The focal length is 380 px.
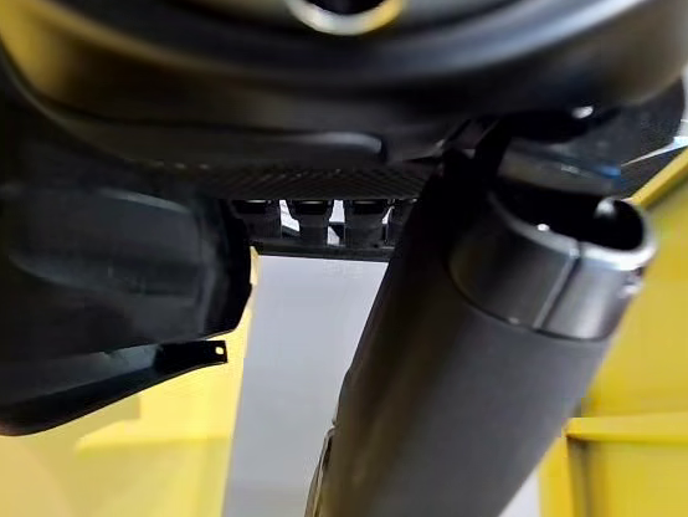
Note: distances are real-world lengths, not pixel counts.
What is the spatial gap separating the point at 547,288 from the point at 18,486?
0.208 metres

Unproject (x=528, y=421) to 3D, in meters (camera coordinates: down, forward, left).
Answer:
(0.028, 0.063, -0.031)

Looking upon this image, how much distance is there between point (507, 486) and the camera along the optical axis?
6.9 cm

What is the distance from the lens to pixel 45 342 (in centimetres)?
12.4

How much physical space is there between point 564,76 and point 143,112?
0.056 metres

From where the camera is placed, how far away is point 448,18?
46 millimetres

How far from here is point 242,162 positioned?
0.063m

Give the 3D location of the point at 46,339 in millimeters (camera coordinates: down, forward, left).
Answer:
(27, 124, 99)

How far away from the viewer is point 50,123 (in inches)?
4.41

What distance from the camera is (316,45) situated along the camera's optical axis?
0.047 meters

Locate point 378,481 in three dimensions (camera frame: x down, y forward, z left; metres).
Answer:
(0.044, 0.073, -0.007)

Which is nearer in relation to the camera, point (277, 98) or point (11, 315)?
point (277, 98)

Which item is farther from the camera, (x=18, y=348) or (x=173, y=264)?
(x=173, y=264)

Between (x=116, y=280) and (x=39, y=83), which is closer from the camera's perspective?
(x=39, y=83)

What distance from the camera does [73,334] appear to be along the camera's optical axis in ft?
0.434

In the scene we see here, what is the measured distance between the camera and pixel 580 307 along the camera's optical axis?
53 millimetres

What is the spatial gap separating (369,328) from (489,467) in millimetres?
33

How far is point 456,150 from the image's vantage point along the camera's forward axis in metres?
0.062

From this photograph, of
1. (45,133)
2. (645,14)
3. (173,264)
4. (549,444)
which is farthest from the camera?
(173,264)

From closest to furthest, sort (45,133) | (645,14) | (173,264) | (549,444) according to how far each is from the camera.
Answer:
(645,14) < (549,444) < (45,133) < (173,264)

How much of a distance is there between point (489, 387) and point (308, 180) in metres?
0.052

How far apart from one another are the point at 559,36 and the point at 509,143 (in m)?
0.014
